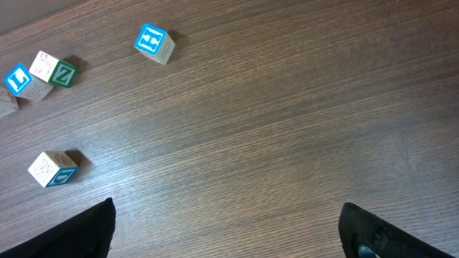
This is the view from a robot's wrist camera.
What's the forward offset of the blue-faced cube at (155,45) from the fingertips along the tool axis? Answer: It's 202 millimetres.
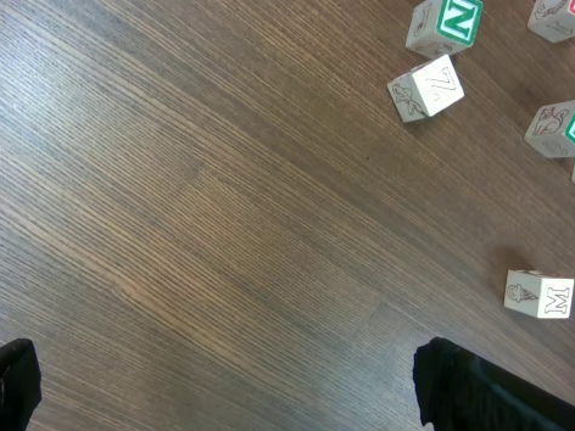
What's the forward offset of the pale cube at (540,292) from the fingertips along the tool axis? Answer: It's 162 millimetres.
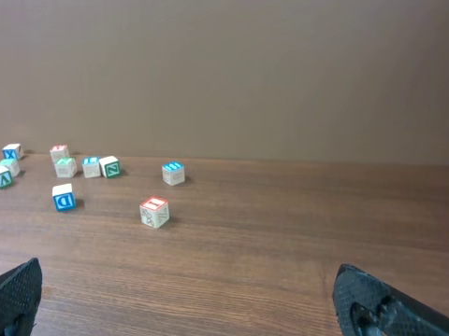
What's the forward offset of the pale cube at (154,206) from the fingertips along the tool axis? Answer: It's 294 millimetres.
